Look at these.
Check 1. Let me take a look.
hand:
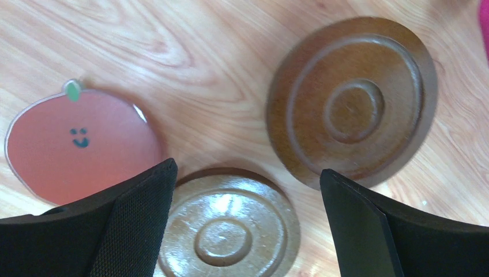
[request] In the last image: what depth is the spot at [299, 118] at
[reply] 6.0 inches
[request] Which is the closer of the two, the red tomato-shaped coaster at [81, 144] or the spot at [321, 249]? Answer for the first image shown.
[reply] the red tomato-shaped coaster at [81, 144]
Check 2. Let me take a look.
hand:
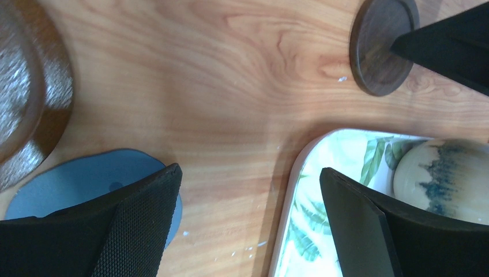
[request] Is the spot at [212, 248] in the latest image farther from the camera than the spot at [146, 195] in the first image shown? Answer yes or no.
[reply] yes
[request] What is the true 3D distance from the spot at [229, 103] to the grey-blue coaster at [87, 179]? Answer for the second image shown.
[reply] 3.5 inches
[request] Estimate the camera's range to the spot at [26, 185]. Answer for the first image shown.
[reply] 6.0 inches
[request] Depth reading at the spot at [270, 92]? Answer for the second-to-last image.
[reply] 5.9 inches
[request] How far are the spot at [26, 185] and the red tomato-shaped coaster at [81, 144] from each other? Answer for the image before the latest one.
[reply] 1.8 inches
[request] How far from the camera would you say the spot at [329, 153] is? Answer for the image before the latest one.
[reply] 6.4 inches
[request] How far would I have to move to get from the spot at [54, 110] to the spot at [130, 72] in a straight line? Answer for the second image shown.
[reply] 1.5 inches
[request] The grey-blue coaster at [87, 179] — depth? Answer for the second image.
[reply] 5.0 inches
